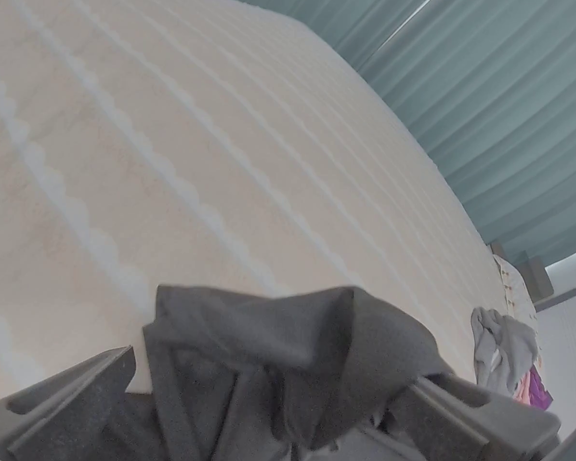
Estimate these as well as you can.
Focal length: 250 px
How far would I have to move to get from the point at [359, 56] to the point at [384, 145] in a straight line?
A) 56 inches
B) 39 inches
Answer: B
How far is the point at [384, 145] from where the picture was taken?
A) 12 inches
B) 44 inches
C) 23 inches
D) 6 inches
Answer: C
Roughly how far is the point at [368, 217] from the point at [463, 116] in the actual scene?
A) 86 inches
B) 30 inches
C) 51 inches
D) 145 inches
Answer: C
